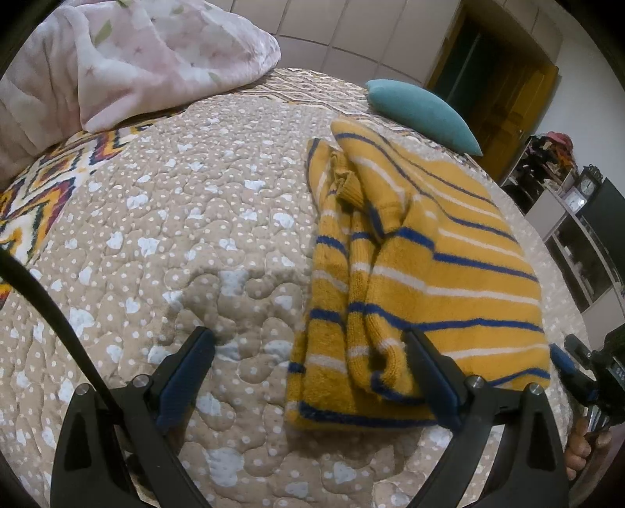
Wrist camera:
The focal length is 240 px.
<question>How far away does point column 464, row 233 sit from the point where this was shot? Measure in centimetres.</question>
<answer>13.4</answer>
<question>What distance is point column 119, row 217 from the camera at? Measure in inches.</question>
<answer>4.7</answer>
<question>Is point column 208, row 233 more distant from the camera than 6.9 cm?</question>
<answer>Yes.</answer>
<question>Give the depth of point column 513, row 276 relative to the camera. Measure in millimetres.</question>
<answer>122</answer>
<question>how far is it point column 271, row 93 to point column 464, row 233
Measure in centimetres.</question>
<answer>52.1</answer>
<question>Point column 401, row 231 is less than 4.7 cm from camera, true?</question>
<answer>No.</answer>
